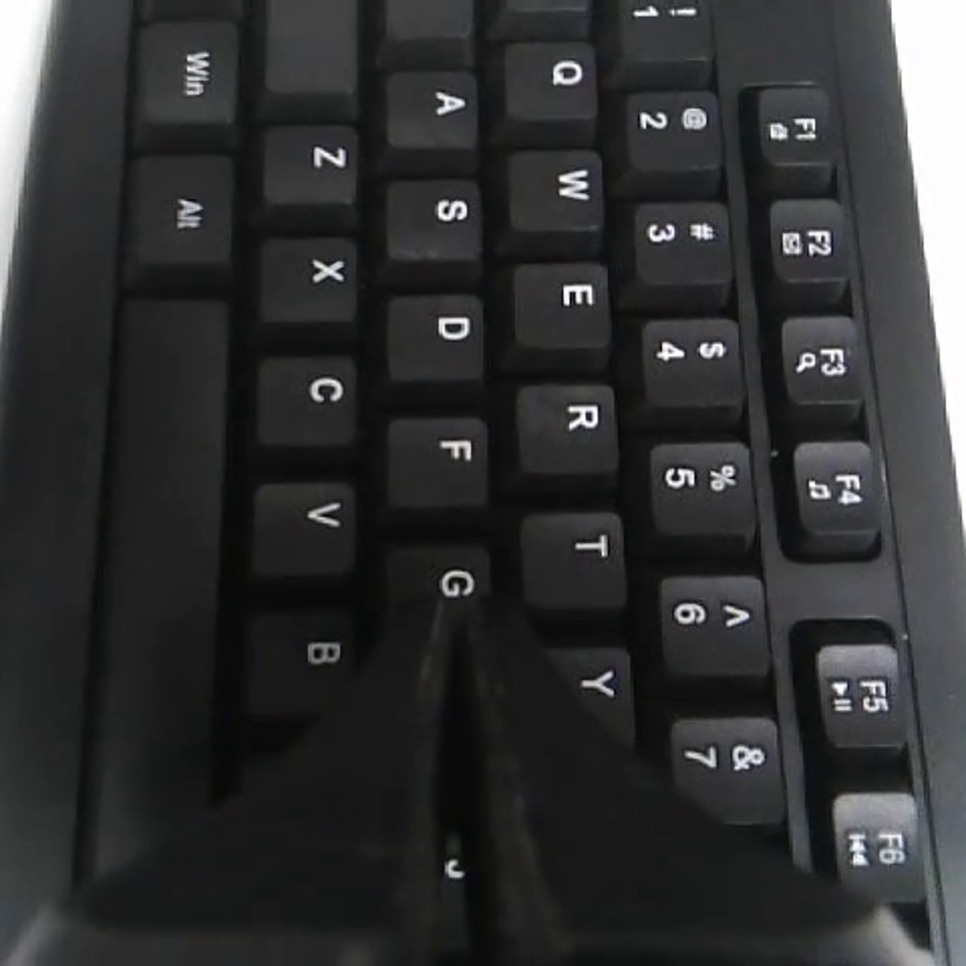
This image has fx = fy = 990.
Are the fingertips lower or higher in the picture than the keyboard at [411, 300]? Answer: Lower
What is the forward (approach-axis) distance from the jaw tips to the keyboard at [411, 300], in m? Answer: Approximately 0.047 meters
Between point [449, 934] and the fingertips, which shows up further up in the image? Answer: The fingertips
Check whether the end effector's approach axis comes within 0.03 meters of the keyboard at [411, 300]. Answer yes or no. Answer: No
